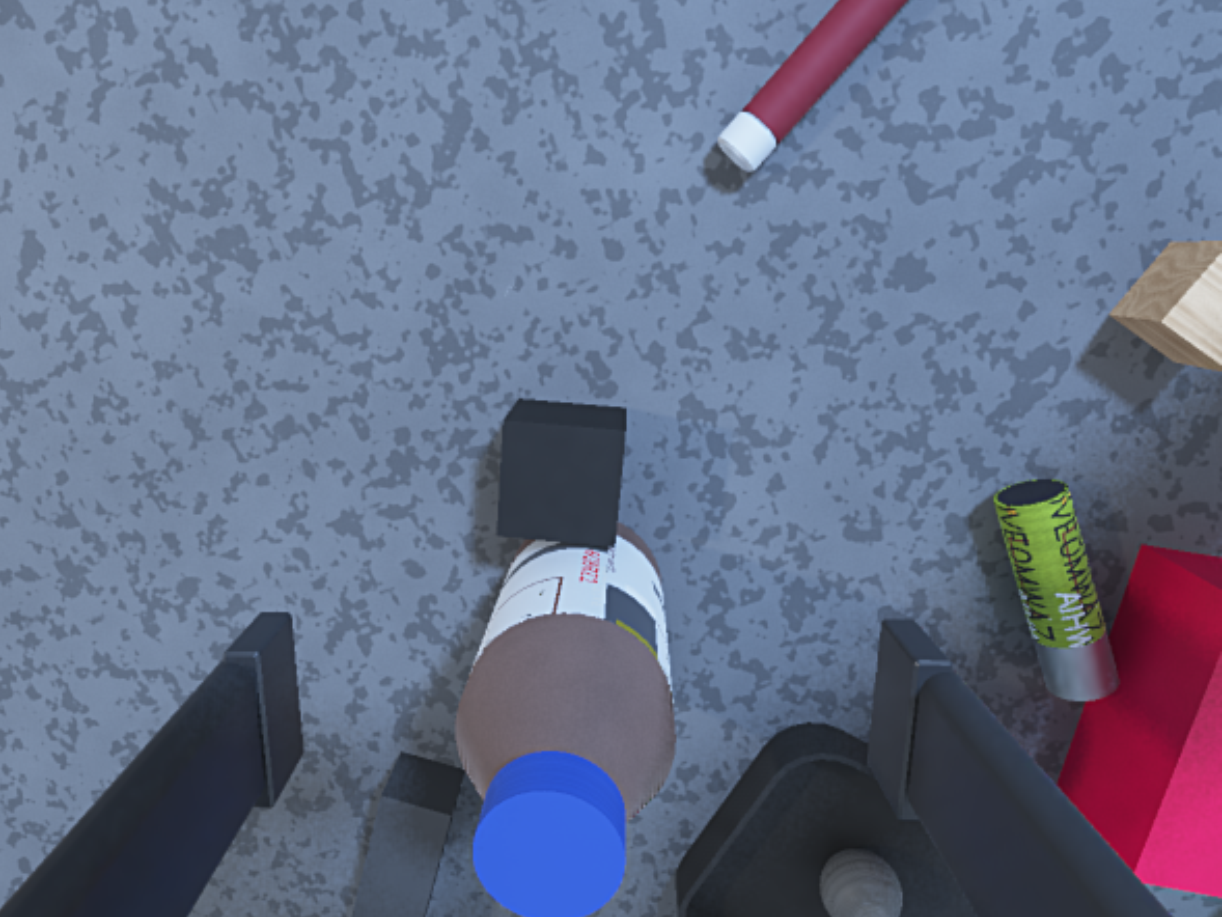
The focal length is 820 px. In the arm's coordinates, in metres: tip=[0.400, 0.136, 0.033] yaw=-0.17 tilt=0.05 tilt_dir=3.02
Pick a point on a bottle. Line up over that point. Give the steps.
Bottle: pixel (567, 723)
Going straight down, the gripper lands at: (604, 486)
Gap right in the image ~ -0.006 m
Gap up in the image ~ -0.031 m
Image right, in the arm's axes = (cos(yaw), sin(yaw)) = (cos(-0.17), sin(-0.17)) = (0.986, -0.169)
Image up, in the arm's axes = (-sin(yaw), cos(yaw)) = (0.169, 0.986)
Move = gap right * image right + gap up * image up = -0.006 * (0.986, -0.169) + (-0.031) * (0.169, 0.986) = (-0.011, -0.030) m
Target = tip + move = (0.400, 0.136) + (-0.011, -0.030) = (0.389, 0.106) m
Distance to move = sqrt((-0.011)**2 + (-0.030)**2) = 0.032 m
Lined up already (within 0.02 m)? 0.032 >= 0.02, so no
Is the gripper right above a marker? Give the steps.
Marker: pixel (822, 59)
Going straight down, the gripper lands at: (604, 486)
Gap right in the image ~ 0.058 m
Gap up in the image ~ 0.118 m
Image right, in the arm's axes = (cos(yaw), sin(yaw)) = (cos(-0.17), sin(-0.17)) = (0.986, -0.169)
Image up, in the arm's axes = (-sin(yaw), cos(yaw)) = (0.169, 0.986)
Move = gap right * image right + gap up * image up = 0.058 * (0.986, -0.169) + 0.118 * (0.169, 0.986) = (0.077, 0.107) m
Target = tip + move = (0.400, 0.136) + (0.077, 0.107) = (0.477, 0.243) m
Distance to move = sqrt(0.077**2 + 0.107**2) = 0.132 m
Lined up (within 0.02 m)? 0.132 >= 0.02, so no
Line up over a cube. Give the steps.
Cube: pixel (561, 471)
Going straight down, the gripper lands at: (604, 486)
Gap right in the image ~ -0.013 m
Gap up in the image ~ 0.004 m
Image right, in the arm's axes = (cos(yaw), sin(yaw)) = (cos(-0.17), sin(-0.17)) = (0.986, -0.169)
Image up, in the arm's axes = (-sin(yaw), cos(yaw)) = (0.169, 0.986)
Move = gap right * image right + gap up * image up = -0.013 * (0.986, -0.169) + 0.004 * (0.169, 0.986) = (-0.012, 0.006) m
Target = tip + move = (0.400, 0.136) + (-0.012, 0.006) = (0.388, 0.142) m
Distance to move = sqrt((-0.012)**2 + 0.006**2) = 0.013 m
Lined up already (within 0.02 m)? 0.013 < 0.02, so yes
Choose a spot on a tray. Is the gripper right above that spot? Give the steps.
Tray: pixel (795, 853)
Going straight down, the gripper lands at: (604, 486)
Gap right in the image ~ 0.072 m
Gap up in the image ~ -0.150 m
Image right, in the arm's axes = (cos(yaw), sin(yaw)) = (cos(-0.17), sin(-0.17)) = (0.986, -0.169)
Image up, in the arm's axes = (-sin(yaw), cos(yaw)) = (0.169, 0.986)
Move = gap right * image right + gap up * image up = 0.072 * (0.986, -0.169) + (-0.150) * (0.169, 0.986) = (0.046, -0.160) m
Target = tip + move = (0.400, 0.136) + (0.046, -0.160) = (0.446, -0.024) m
Distance to move = sqrt(0.046**2 + (-0.160)**2) = 0.166 m
Lined up (within 0.02 m)? 0.166 >= 0.02, so no
